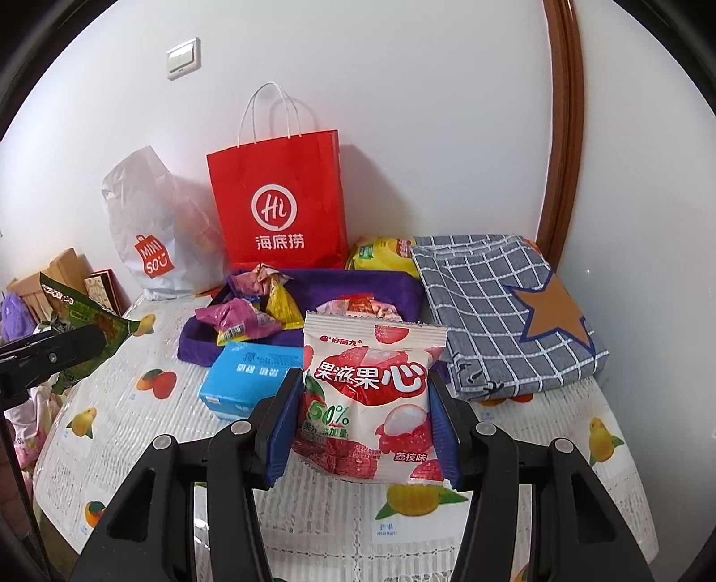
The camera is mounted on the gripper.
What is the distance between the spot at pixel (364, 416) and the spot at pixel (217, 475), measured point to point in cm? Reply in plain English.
I'd say 5.7 centimetres.

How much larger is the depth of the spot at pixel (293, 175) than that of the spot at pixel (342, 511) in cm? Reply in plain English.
The spot at pixel (293, 175) sits 19.2 centimetres further back.

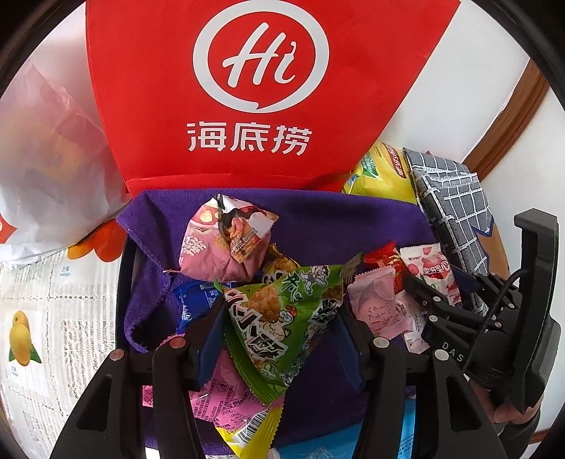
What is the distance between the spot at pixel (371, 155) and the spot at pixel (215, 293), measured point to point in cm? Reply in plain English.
I'd say 24.6 centimetres.

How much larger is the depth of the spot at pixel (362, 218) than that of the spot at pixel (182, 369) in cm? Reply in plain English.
The spot at pixel (362, 218) sits 16.7 centimetres further back.

